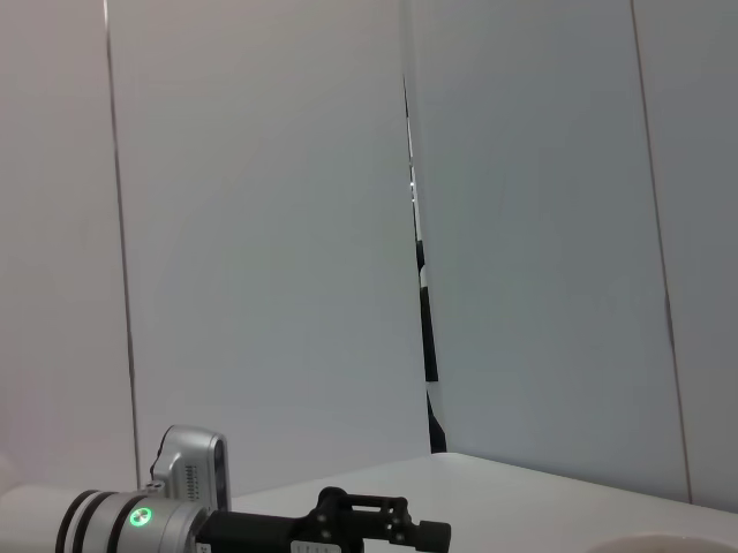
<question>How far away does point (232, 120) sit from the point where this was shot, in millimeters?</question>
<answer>919 mm</answer>
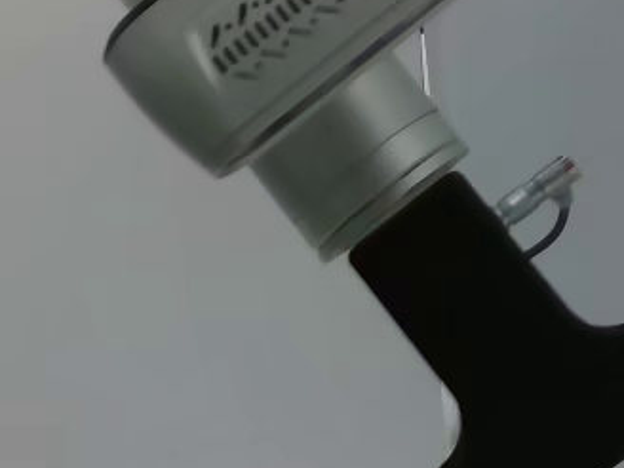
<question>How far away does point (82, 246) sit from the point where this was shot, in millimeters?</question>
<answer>893 mm</answer>
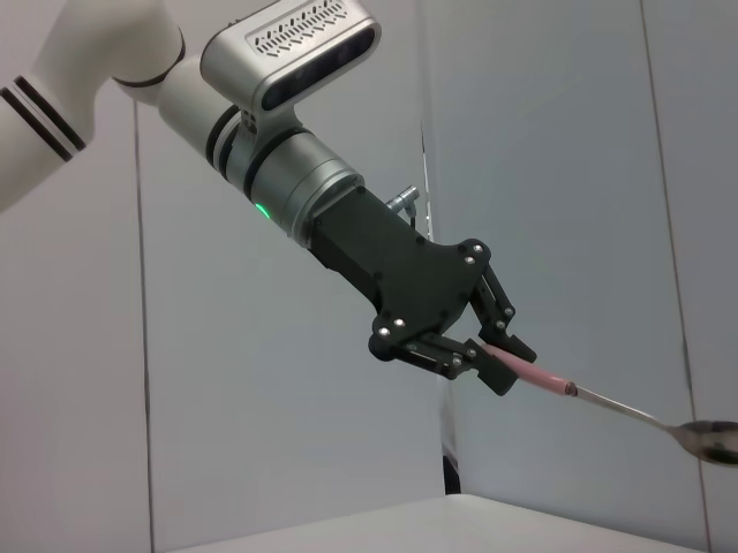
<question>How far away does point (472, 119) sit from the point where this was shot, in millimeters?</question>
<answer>1005 mm</answer>
